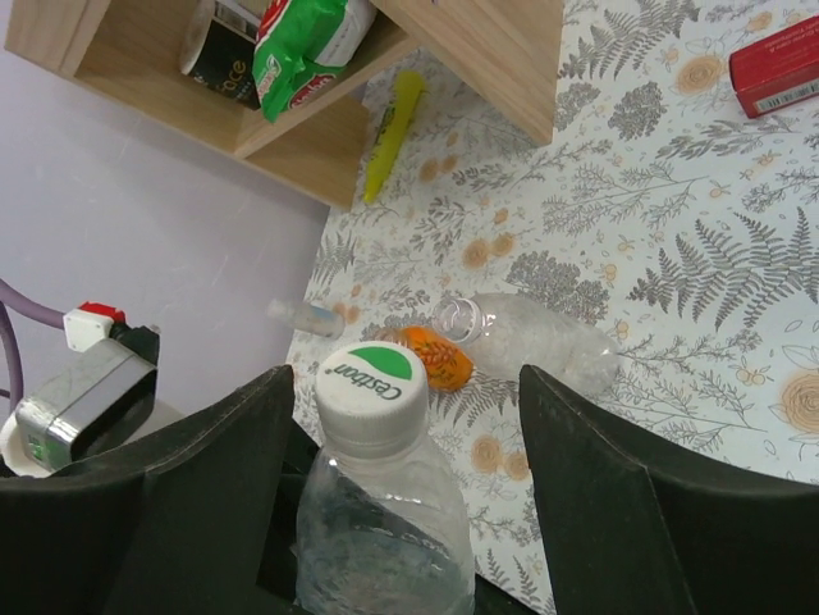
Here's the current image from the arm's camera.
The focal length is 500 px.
Sorting items by how far they are from the camera, closest first, does the white cap located at (x=371, y=383) come after the short orange bottle located at (x=448, y=365)?
no
Without any mirroring error, which side of the gripper does the short orange bottle located at (x=448, y=365) show up on in the camera image, right or left?
right
With view-space z negative in front of the camera, would the white cap located at (x=371, y=383) or the short orange bottle located at (x=448, y=365) have a z of smaller magnitude? Answer the white cap located at (x=371, y=383) or the short orange bottle located at (x=448, y=365).
the white cap
